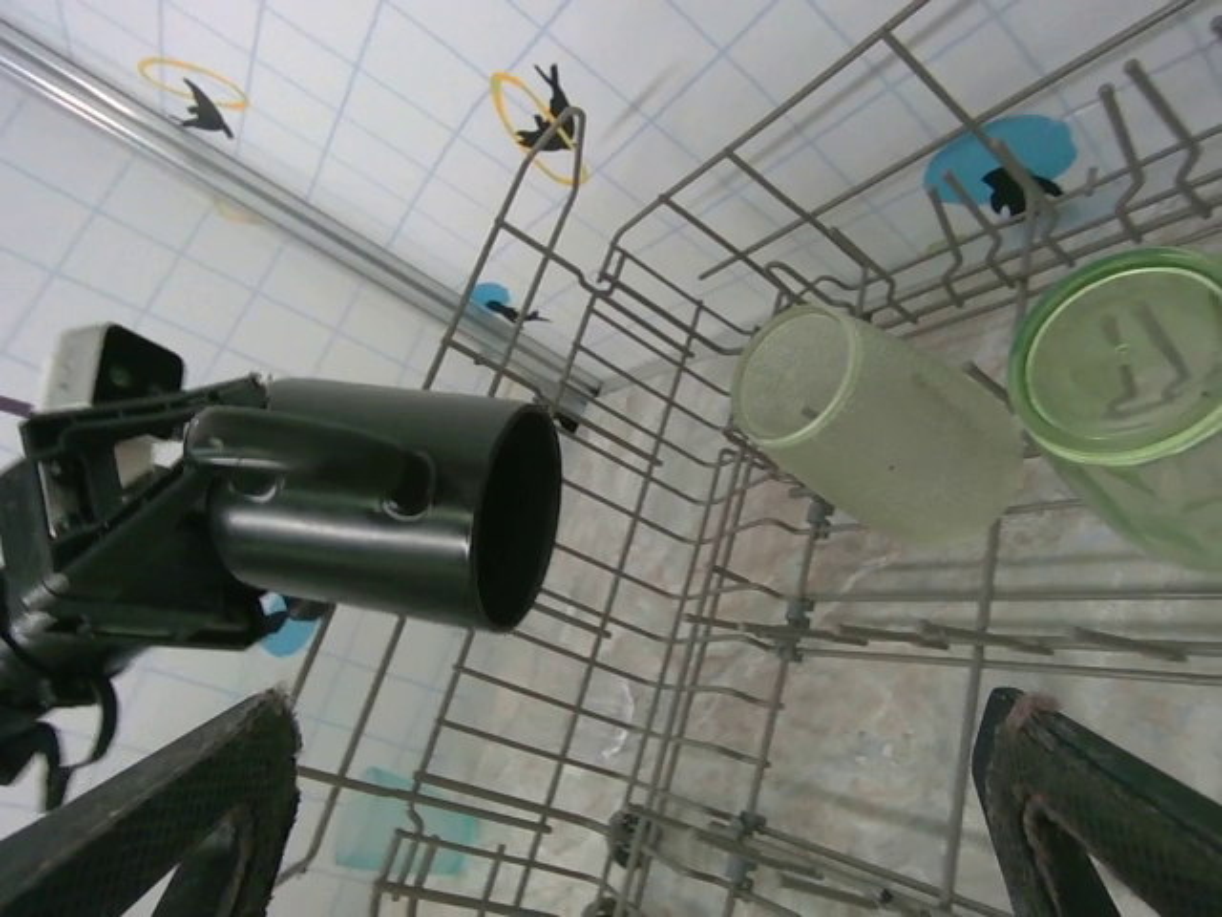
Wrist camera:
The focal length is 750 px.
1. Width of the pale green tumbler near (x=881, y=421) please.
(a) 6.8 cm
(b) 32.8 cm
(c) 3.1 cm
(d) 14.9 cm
(a)
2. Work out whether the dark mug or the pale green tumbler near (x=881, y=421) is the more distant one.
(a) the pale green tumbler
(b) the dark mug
(a)
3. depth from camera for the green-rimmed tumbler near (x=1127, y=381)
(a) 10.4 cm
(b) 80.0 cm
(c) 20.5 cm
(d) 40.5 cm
(c)
